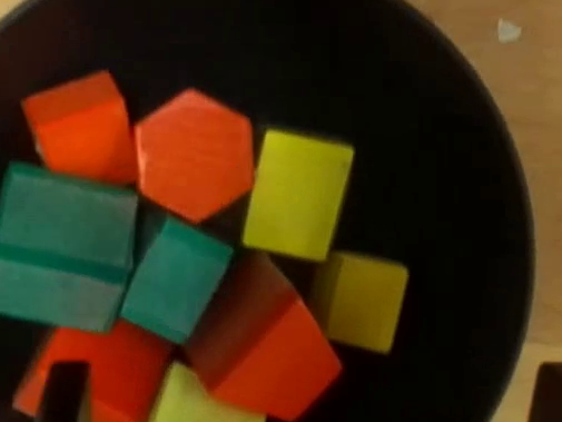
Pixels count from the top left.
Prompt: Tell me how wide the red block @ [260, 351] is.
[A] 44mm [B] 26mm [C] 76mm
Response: A

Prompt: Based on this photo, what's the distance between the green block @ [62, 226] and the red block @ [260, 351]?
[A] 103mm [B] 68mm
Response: B

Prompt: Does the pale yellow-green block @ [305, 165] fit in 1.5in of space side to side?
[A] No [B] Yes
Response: B

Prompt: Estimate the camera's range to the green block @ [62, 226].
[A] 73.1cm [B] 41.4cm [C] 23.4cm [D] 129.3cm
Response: C

